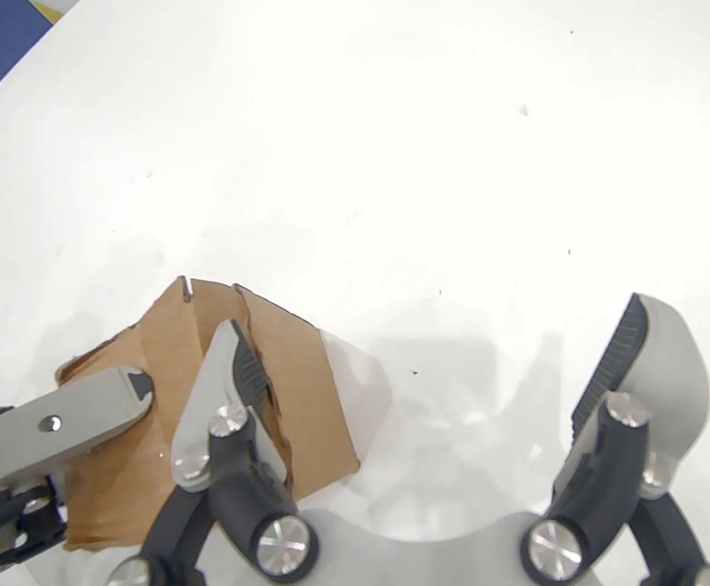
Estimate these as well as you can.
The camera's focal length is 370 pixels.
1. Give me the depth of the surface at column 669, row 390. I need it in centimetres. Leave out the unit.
6.6
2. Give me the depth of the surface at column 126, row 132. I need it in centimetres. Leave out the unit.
32.6
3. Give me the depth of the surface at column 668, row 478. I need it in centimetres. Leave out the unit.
6.7
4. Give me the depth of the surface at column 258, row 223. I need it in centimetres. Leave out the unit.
25.7
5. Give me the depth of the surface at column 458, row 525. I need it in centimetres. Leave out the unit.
16.6
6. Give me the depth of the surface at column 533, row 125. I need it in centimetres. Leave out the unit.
22.6
